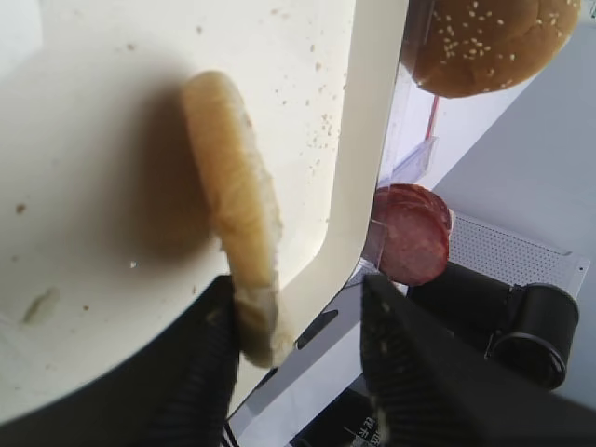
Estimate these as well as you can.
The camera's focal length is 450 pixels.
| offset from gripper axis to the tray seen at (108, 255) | 6.0 centimeters left; 0.3 centimeters up |
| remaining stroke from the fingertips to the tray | 2.4 centimeters |
